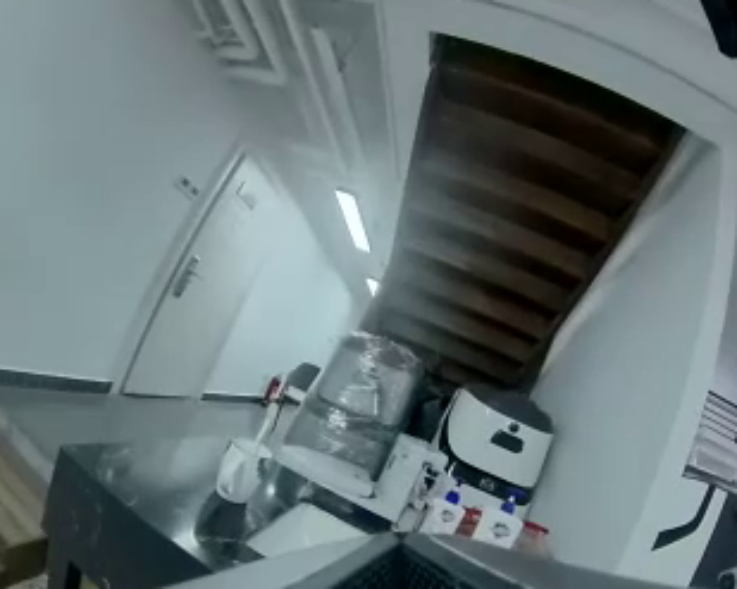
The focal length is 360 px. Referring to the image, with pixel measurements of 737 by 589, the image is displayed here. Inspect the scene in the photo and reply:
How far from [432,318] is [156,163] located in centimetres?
215.5

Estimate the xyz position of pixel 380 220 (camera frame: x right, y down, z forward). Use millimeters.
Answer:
(115, -755, 3695)

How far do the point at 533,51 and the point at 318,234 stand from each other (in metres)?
3.319

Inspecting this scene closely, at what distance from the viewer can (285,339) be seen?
15.112 feet

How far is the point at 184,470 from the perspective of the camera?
1.806ft

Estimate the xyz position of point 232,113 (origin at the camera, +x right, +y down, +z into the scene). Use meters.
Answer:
(-0.963, -1.300, 2.458)

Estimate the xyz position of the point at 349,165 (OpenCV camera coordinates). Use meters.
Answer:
(-0.164, -1.061, 2.969)

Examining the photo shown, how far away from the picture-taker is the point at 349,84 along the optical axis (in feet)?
7.250

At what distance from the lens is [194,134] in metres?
2.234

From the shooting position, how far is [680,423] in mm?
853

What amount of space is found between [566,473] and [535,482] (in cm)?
32.4

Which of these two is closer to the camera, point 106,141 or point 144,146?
point 106,141

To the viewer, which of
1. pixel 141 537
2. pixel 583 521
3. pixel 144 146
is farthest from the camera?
pixel 144 146

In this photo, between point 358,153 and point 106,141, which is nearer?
point 106,141

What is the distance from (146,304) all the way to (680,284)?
3045 millimetres

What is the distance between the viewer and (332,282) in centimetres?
539.0

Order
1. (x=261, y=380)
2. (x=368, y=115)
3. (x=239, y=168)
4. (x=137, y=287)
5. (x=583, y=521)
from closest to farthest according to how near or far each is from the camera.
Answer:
(x=583, y=521) → (x=137, y=287) → (x=368, y=115) → (x=239, y=168) → (x=261, y=380)

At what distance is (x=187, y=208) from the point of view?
7.982 feet

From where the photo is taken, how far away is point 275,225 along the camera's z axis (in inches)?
138.10

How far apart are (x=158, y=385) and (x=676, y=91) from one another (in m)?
3.688

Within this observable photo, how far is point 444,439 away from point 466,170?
1517mm

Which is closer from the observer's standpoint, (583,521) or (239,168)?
(583,521)

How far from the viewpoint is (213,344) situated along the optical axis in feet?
10.639
